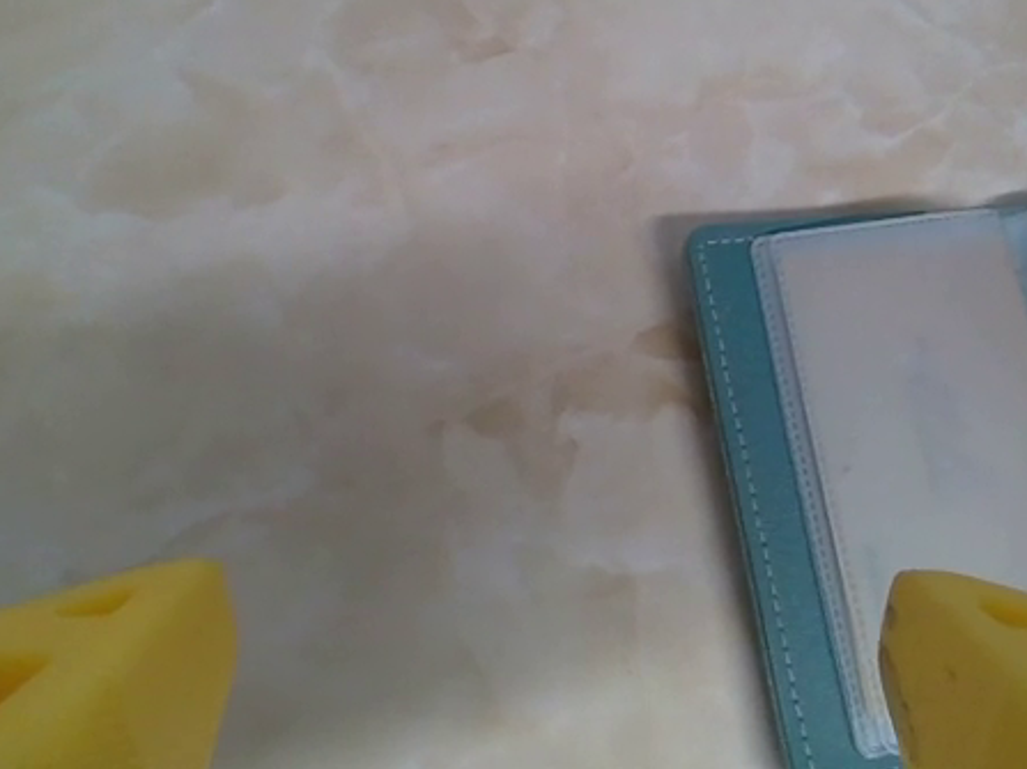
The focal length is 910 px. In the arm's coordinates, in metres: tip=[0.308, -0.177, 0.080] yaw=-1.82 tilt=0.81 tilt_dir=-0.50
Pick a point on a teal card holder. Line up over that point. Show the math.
Teal card holder: pixel (805, 549)
Going straight down, the gripper lands at: (461, 600)
Gap right in the picture ≈ 0.060 m
Gap up in the picture ≈ 0.009 m
Picture right, in the arm's axes = (cos(yaw), sin(yaw)) = (cos(-1.82), sin(-1.82)) = (-0.247, -0.969)
Picture up, in the arm's axes = (-sin(yaw), cos(yaw)) = (0.969, -0.247)
Move = gap right · picture right + gap up · picture up = 0.060 · (-0.247, -0.969) + 0.009 · (0.969, -0.247) = (-0.006, -0.060) m
New position = tip + move = (0.308, -0.177) + (-0.006, -0.060) = (0.302, -0.237) m
Distance to move = √((-0.006)² + (-0.060)²) = 0.060 m
Lined up to begin with (within 0.02 m)? 0.060 ≥ 0.02, so no
